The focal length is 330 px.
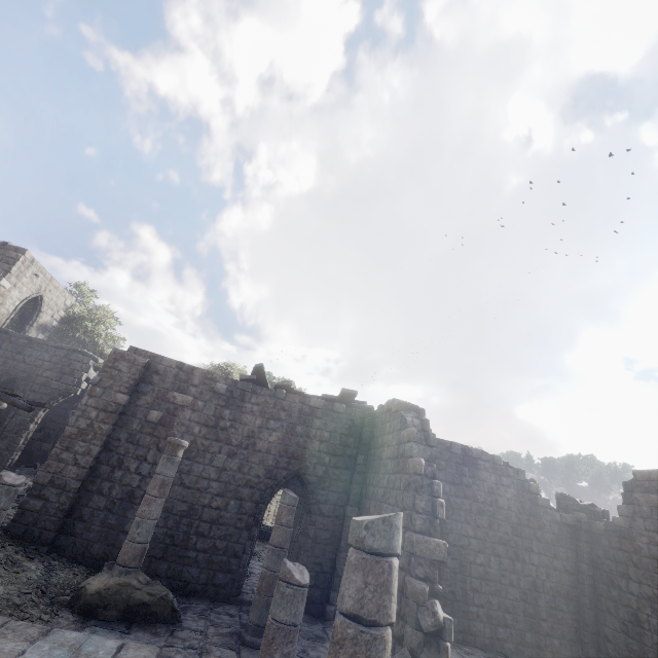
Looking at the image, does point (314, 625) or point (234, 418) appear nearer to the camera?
point (314, 625)

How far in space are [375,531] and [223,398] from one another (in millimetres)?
10761

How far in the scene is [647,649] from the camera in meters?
10.4

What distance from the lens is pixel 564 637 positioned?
1195 centimetres

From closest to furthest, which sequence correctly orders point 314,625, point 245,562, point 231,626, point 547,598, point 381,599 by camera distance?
1. point 381,599
2. point 231,626
3. point 314,625
4. point 245,562
5. point 547,598

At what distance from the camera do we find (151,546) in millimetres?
10461

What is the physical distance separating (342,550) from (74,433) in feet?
32.3

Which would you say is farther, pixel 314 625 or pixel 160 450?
pixel 160 450

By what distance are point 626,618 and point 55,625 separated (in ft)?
55.0

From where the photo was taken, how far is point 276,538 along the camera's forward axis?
872 cm

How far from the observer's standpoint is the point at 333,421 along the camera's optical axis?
43.9 feet

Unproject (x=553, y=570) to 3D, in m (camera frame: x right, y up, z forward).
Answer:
(8.73, -9.37, 12.78)

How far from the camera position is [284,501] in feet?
30.1

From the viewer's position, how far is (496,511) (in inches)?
520

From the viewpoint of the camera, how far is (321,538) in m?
11.5

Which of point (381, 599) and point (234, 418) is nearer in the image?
point (381, 599)

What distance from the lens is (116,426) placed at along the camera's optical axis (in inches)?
455

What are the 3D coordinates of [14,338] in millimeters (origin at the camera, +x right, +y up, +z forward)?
(-17274, -537, 18094)

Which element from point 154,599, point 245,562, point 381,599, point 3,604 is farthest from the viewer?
point 245,562

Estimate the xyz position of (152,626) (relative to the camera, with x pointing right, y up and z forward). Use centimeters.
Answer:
(-407, -687, 760)

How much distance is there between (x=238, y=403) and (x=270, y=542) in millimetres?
5334

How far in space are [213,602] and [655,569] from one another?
1431 centimetres

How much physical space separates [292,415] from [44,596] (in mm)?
7976
